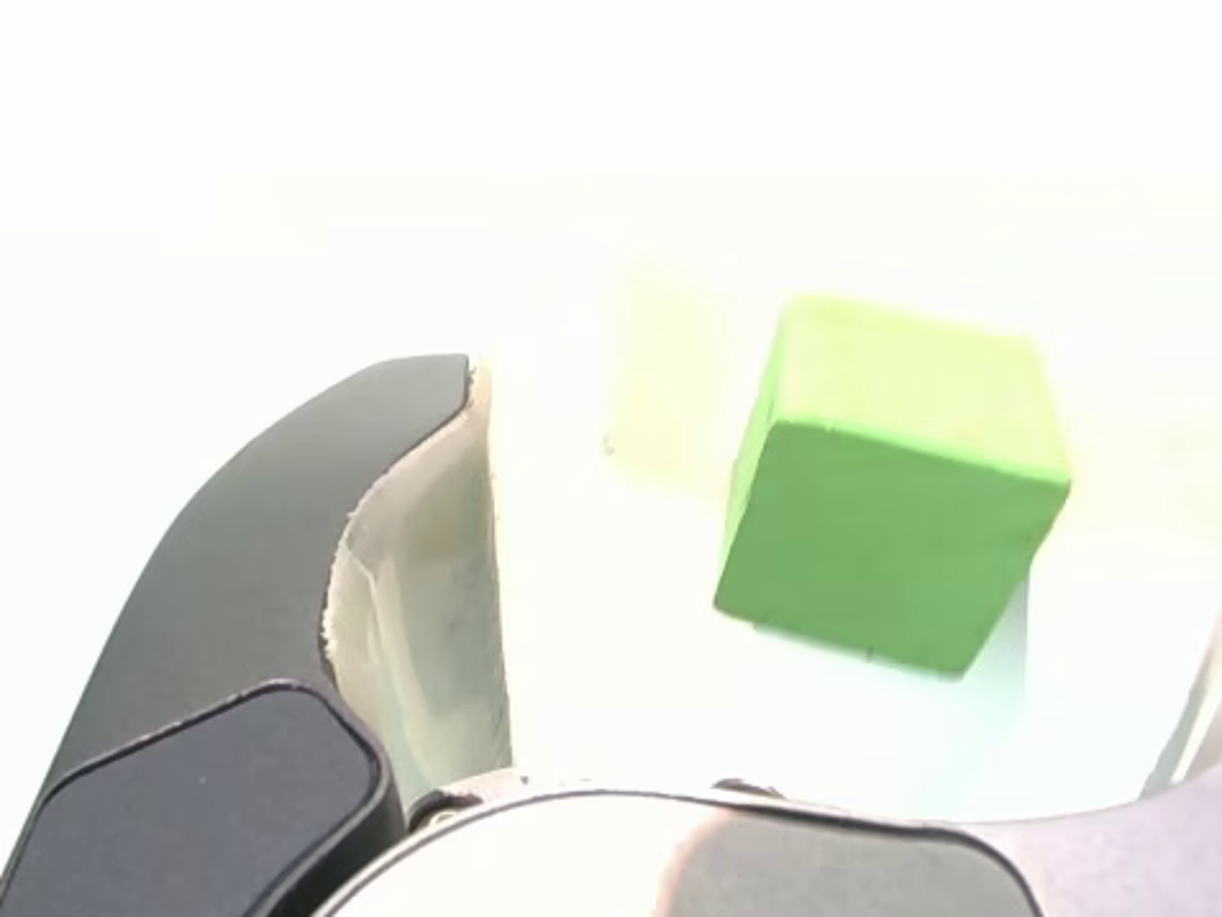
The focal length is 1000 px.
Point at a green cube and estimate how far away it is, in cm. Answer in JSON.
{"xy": [892, 480], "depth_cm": 14.2}
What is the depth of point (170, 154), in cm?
19.1
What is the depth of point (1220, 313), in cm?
15.6
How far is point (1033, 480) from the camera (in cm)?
13.6
